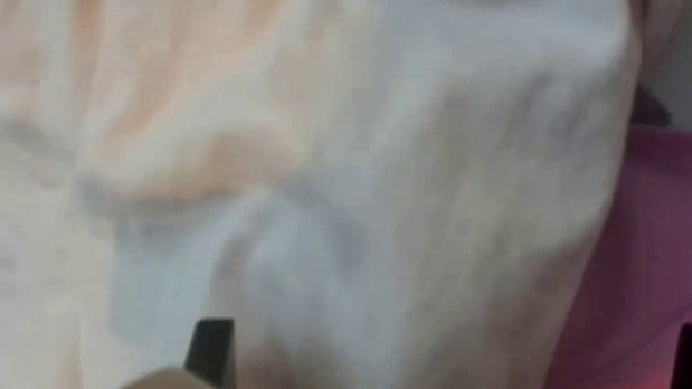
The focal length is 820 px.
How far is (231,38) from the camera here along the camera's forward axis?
0.176m

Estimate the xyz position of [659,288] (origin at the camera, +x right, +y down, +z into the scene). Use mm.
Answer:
(77, 24, 207)

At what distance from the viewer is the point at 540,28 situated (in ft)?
0.514

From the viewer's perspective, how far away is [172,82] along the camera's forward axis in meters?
0.180

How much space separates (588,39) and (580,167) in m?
0.023

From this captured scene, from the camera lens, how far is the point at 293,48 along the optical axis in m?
0.169

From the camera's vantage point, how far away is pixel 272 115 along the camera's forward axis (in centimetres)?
16.6

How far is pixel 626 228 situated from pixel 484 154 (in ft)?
0.237

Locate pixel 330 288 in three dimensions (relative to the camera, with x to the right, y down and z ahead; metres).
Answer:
(-0.003, 0.018, 0.158)

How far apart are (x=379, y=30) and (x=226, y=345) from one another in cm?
7.0

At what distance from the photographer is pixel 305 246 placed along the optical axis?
0.528ft

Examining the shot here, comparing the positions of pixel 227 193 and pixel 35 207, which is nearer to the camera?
pixel 227 193

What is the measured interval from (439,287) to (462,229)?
1.2 cm

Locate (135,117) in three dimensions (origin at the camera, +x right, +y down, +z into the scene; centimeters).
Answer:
(-4.7, -1.7, 18.1)

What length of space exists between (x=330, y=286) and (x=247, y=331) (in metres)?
0.020

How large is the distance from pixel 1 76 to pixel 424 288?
0.390 feet

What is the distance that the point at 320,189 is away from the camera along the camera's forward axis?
0.529 ft

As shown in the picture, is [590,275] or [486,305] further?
[590,275]

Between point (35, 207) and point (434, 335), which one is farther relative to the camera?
point (35, 207)

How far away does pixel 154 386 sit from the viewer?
115mm

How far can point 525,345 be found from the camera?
0.165m
